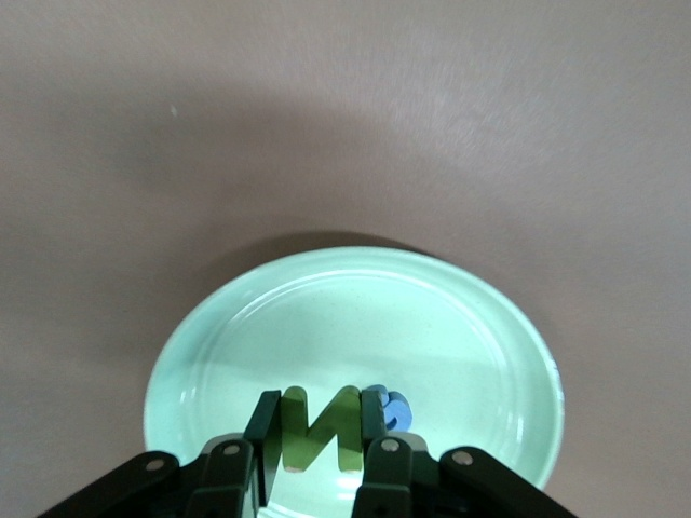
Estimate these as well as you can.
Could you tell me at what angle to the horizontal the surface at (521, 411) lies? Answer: About 41°.
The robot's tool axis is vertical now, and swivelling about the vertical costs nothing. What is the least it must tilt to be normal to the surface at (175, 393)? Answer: About 48°.
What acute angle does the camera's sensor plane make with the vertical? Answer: About 72°.
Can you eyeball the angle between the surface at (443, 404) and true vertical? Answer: About 88°.
